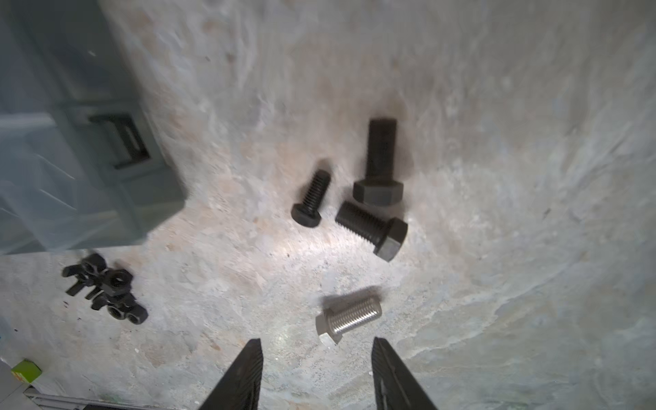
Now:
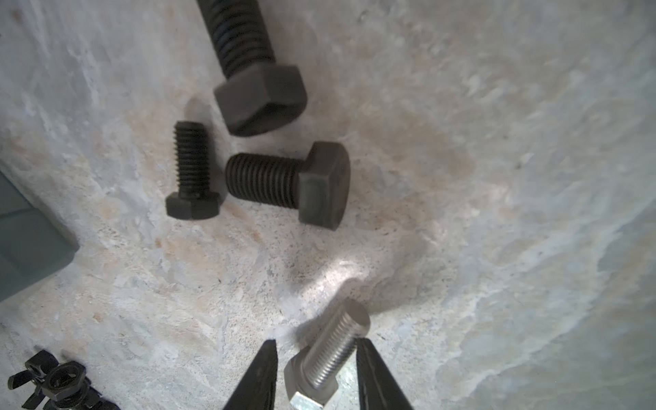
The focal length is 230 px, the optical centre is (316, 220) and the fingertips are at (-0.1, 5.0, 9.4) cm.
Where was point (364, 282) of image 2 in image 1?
[380, 284]
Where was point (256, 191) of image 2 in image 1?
[353, 228]
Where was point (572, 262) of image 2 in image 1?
[485, 307]
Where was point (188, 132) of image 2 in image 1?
[323, 179]
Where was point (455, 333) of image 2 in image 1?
[417, 324]
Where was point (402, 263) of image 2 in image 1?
[406, 282]
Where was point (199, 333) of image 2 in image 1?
[253, 281]
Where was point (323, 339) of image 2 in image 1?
[350, 309]
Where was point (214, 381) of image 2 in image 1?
[246, 313]
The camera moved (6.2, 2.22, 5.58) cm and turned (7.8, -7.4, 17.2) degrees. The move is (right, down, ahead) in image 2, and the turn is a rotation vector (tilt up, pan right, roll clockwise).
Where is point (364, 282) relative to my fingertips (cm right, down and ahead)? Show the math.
Same point in image 1: (380, 284)
Lens distortion: small
With the camera's turn undone = (380, 284) rotated by (-7.8, 7.4, -17.2) degrees = (440, 294)
Parallax in x = 440 - 364 = 76 px
Pixels from centre = 440 - 316 = 124 px
Depth = (focal length × move right - pixels from centre × move ahead) / parallax = (230 × 6.2 - 124 × 5.58) / 76 = (1426 - 691.92) / 76 = 734.08 / 76 = 9.7 cm
Right of the camera ≈ 2.0 cm
Down from the camera ≈ 2.4 cm
Offset = (right, down, depth) - fingertips = (2.0, 2.4, 9.7) - (-0.1, 5.0, 9.4) = (2.1, -2.6, 0.3) cm
If I closed now, would that point be between the fingertips? no
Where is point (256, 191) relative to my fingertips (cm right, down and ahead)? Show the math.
Same point in image 1: (353, 228)
Lens distortion: small
With the camera's turn undone = (353, 228) rotated by (-7.8, 7.4, -17.2) degrees = (390, 244)
Parallax in x = 390 - 256 = 134 px
Pixels from centre = 390 - 316 = 74 px
Depth = (focal length × move right - pixels from centre × move ahead) / parallax = (230 × 6.2 - 74 × 5.58) / 134 = (1426 - 412.92) / 134 = 1013.08 / 134 = 7.6 cm
Right of the camera = (x - centre x) × depth / focal length = (256 - 316) × 7.6 / 230 = -2.0 cm
Down from the camera = (y - centre y) × depth / focal length = (191 - 220) × 7.6 / 230 = -1.0 cm
Offset = (right, down, depth) - fingertips = (-2.0, -1.0, 7.6) - (-0.1, 5.0, 9.4) = (-1.9, -6.0, -1.8) cm
If I closed now, would that point be between the fingertips? no
